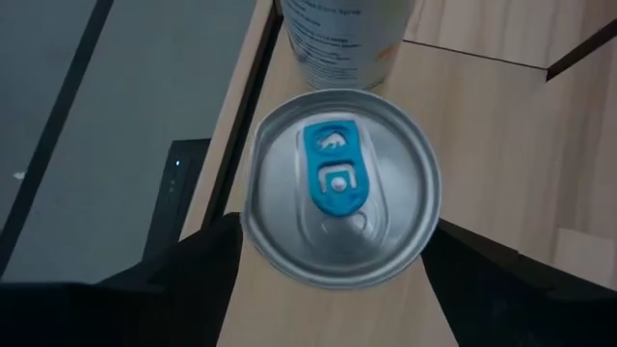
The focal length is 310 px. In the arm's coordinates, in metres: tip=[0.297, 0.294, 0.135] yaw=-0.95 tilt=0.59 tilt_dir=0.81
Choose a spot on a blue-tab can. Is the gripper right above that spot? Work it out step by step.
Blue-tab can: pixel (339, 185)
Going straight down, the gripper lands at: (339, 230)
Gap right in the image: about 0.002 m
Gap up in the image: about 0.008 m
Image right, in the arm's axes = (cos(yaw), sin(yaw)) = (cos(-0.95), sin(-0.95)) = (0.582, -0.813)
Image up, in the arm's axes = (-sin(yaw), cos(yaw)) = (0.813, 0.582)
Move = gap right * image right + gap up * image up = 0.002 * (0.582, -0.813) + 0.008 * (0.813, 0.582) = (0.008, 0.003) m
New position = tip + move = (0.297, 0.294) + (0.008, 0.003) = (0.305, 0.297) m
Length of the move = sqrt(0.008^2 + 0.003^2) = 0.009 m
Lined up (within 0.02 m)? 0.009 < 0.02, so yes
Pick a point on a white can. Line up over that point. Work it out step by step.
White can: pixel (343, 39)
Going straight down, the gripper lands at: (339, 230)
Gap right in the image: about 0.004 m
Gap up in the image: about 0.070 m
Image right, in the arm's axes = (cos(yaw), sin(yaw)) = (cos(-0.95), sin(-0.95)) = (0.582, -0.813)
Image up, in the arm's axes = (-sin(yaw), cos(yaw)) = (0.813, 0.582)
Move = gap right * image right + gap up * image up = 0.004 * (0.582, -0.813) + 0.070 * (0.813, 0.582) = (0.059, 0.037) m
New position = tip + move = (0.297, 0.294) + (0.059, 0.037) = (0.356, 0.331) m
Length of the move = sqrt(0.059^2 + 0.037^2) = 0.070 m
Lined up before the move (within 0.02 m)? 0.070 >= 0.02, so no
